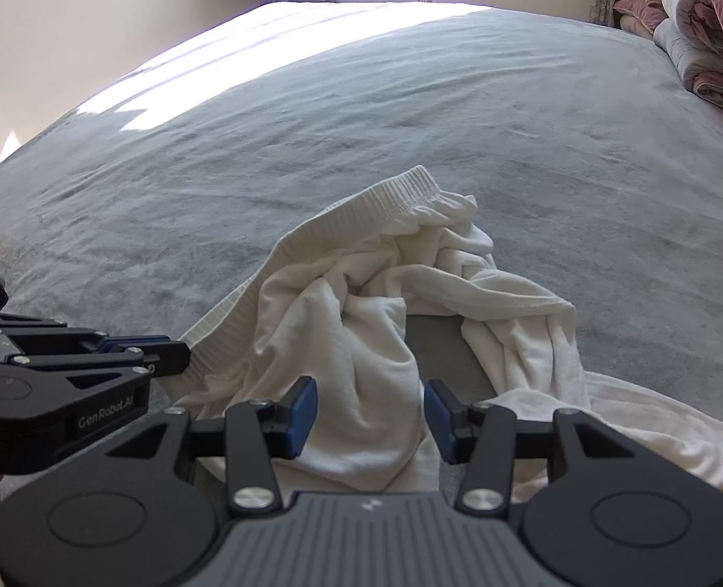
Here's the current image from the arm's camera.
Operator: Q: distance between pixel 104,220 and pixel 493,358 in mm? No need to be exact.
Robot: 393 mm
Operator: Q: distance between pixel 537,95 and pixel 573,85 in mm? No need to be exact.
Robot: 106 mm
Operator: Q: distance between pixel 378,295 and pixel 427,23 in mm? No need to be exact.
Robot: 922 mm
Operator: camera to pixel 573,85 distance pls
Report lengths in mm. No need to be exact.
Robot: 477 mm
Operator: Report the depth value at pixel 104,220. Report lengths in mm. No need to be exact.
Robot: 347 mm
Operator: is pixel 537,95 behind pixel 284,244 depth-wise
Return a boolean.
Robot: true
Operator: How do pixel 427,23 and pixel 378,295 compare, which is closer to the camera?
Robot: pixel 378,295
